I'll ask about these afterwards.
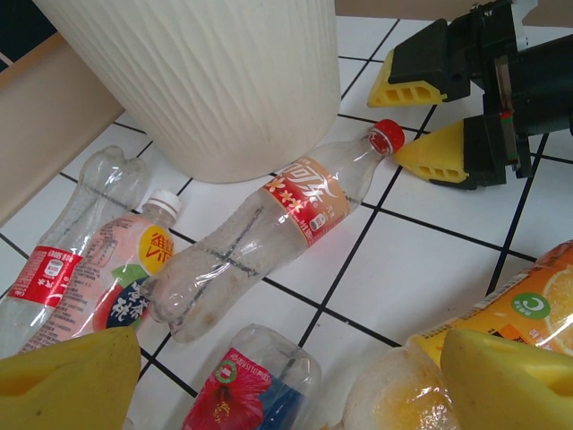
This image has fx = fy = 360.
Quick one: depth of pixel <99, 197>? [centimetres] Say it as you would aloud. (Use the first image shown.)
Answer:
thirty-six centimetres
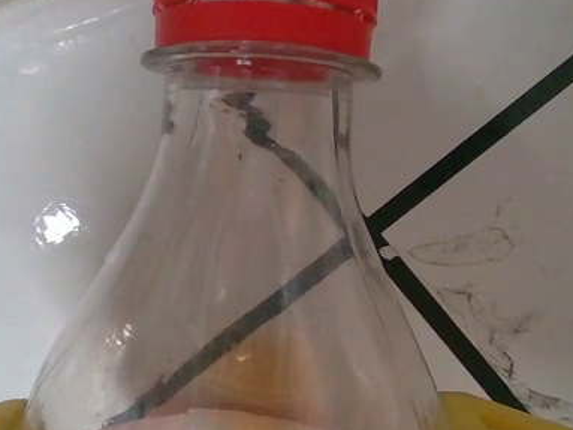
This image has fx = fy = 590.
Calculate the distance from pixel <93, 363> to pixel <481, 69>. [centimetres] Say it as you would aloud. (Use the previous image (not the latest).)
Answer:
twenty-six centimetres
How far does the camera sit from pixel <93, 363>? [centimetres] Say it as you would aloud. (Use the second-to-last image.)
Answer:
seven centimetres
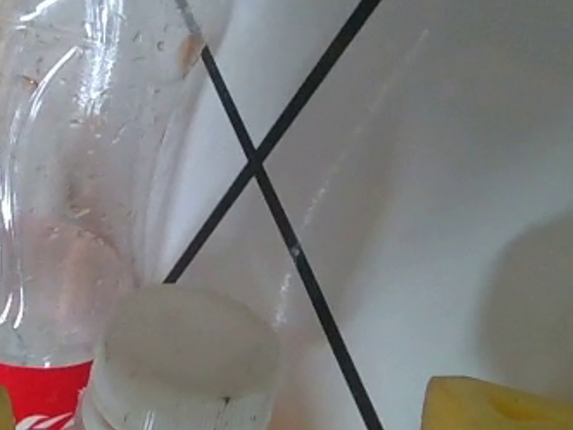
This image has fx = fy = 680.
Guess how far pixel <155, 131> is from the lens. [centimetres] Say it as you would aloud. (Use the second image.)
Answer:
twelve centimetres
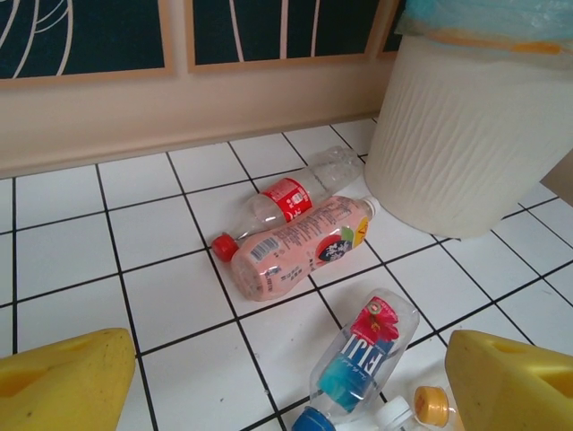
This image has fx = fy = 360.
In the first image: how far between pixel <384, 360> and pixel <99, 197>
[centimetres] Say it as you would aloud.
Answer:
thirty-one centimetres
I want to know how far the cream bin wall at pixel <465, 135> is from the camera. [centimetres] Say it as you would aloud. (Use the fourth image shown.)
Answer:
thirty-eight centimetres
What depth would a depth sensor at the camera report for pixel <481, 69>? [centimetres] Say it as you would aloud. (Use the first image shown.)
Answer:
twenty-two centimetres
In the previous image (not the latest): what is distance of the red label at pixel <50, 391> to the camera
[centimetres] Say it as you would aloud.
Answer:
seventeen centimetres
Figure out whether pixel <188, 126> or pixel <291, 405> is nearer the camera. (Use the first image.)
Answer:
pixel <291, 405>
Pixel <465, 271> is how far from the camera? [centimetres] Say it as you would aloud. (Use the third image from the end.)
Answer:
twelve centimetres
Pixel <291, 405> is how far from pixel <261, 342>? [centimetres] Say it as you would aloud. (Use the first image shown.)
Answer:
four centimetres
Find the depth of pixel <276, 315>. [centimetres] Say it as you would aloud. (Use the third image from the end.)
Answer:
seven centimetres
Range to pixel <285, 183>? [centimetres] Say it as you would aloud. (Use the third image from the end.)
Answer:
eight centimetres
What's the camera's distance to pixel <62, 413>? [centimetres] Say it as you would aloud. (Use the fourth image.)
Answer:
seven centimetres
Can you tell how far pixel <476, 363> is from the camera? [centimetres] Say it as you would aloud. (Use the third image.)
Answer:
eleven centimetres
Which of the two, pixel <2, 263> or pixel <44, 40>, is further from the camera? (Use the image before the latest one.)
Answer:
pixel <2, 263>
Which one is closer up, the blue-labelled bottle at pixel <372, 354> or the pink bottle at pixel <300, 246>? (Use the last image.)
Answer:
the blue-labelled bottle
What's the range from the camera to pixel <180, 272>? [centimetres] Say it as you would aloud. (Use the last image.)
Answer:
forty centimetres
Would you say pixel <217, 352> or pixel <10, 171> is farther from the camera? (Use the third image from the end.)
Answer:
pixel <10, 171>
